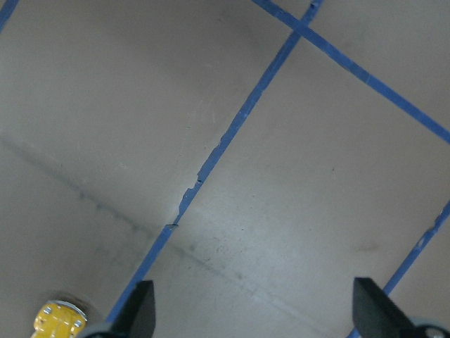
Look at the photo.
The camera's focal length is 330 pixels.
- Would you say the car is less than 0.2 m from the gripper's fingertips?
A: No B: Yes
- A
